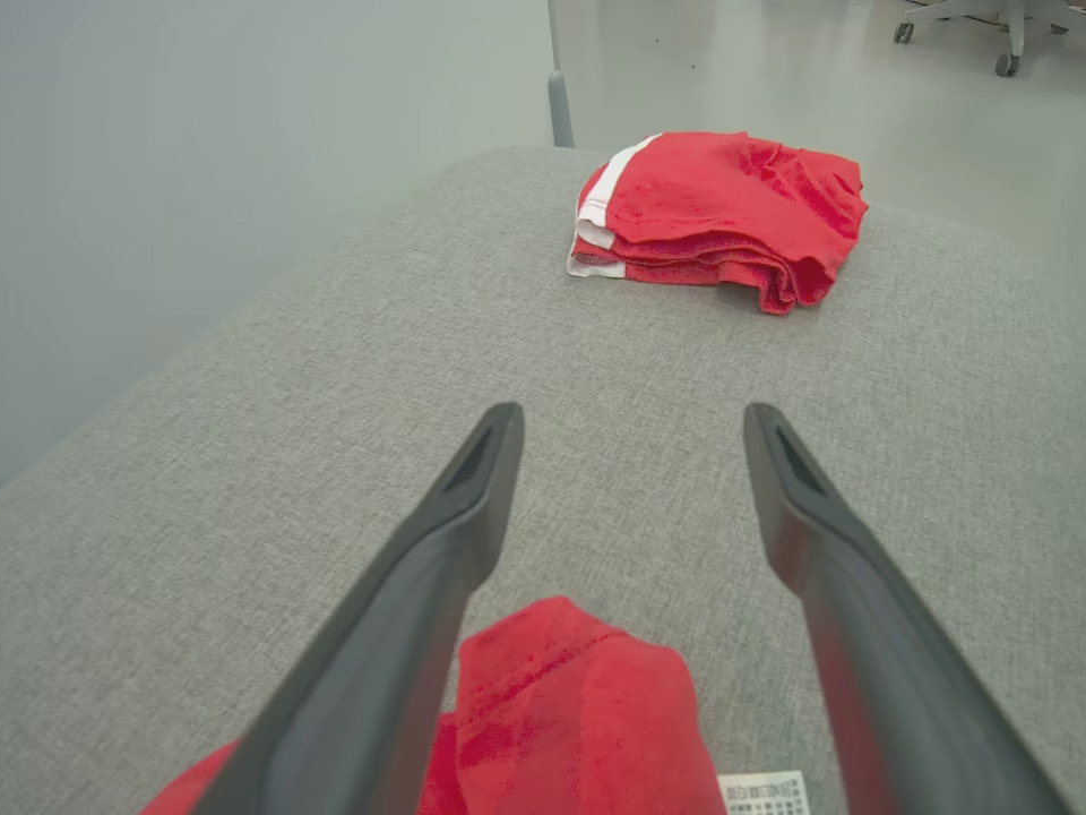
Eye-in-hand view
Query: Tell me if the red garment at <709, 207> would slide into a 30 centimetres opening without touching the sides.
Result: yes
